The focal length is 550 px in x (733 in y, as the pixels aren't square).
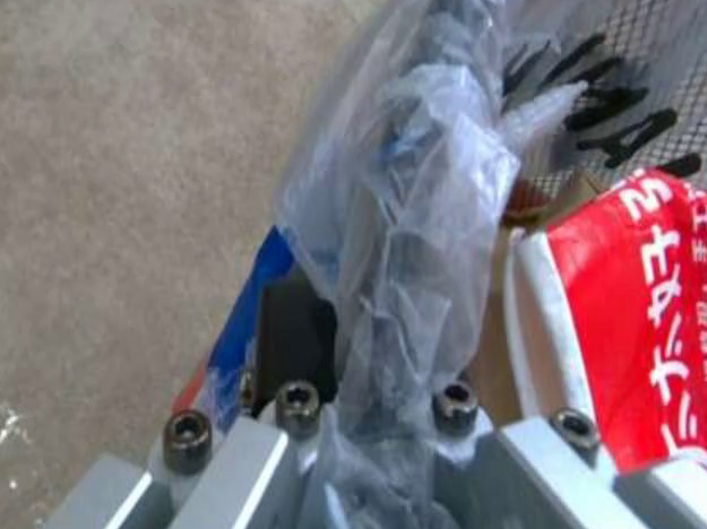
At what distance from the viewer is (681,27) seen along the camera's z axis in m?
0.164

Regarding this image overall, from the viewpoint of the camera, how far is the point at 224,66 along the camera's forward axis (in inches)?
24.28

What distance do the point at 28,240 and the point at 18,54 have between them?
6.51 inches

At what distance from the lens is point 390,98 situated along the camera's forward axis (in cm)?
10.7

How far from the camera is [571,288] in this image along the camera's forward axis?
0.126 metres

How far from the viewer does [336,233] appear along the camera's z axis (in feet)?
0.385

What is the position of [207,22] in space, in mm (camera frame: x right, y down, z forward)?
(-170, -213, 635)

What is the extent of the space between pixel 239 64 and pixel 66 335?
0.311 metres

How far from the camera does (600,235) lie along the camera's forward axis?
133mm

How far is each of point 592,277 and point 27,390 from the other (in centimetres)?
40.2

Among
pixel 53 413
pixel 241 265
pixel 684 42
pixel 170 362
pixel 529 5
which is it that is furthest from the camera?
pixel 241 265

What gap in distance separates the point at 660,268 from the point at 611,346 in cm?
2.1

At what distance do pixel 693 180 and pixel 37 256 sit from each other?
1.465 ft

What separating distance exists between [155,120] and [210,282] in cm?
14.9

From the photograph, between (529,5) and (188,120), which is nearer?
(529,5)

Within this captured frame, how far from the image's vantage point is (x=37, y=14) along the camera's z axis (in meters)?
0.539

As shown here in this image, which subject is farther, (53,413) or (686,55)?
(53,413)

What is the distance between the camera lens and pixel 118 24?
57.7 centimetres

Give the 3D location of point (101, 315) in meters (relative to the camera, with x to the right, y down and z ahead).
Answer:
(-0.209, 0.032, 0.440)

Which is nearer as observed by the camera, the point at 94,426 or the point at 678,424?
the point at 678,424

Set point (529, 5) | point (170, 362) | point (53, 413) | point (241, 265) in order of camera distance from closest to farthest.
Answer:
1. point (529, 5)
2. point (53, 413)
3. point (170, 362)
4. point (241, 265)

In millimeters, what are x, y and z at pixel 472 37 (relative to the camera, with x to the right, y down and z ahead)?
(23, -33, 111)

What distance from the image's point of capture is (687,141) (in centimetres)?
18.4
